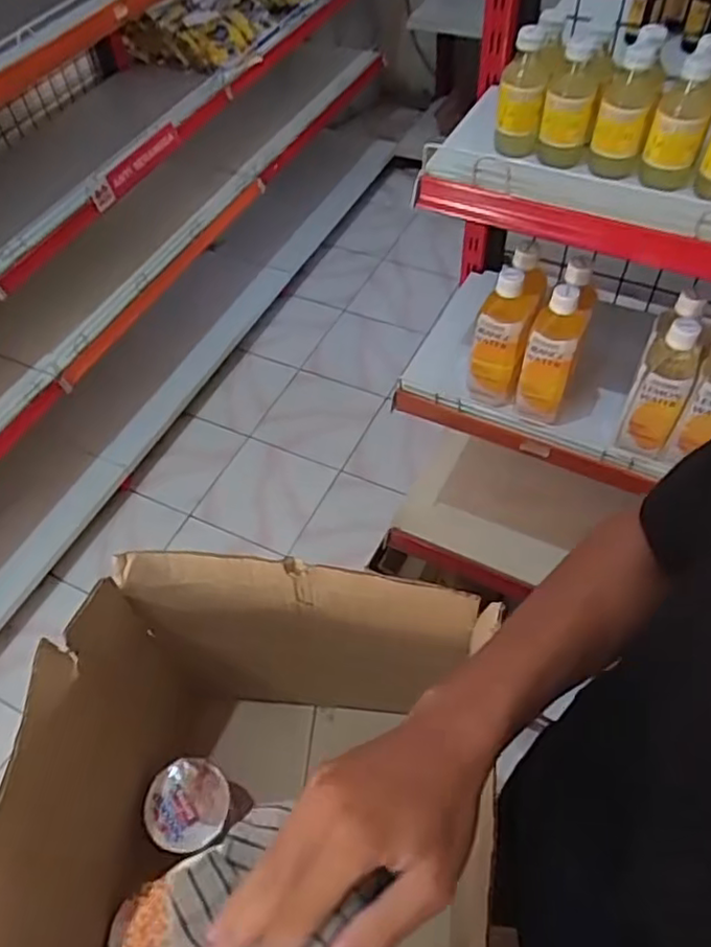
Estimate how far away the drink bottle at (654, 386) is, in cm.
80.5
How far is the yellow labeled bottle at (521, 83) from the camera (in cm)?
74.4
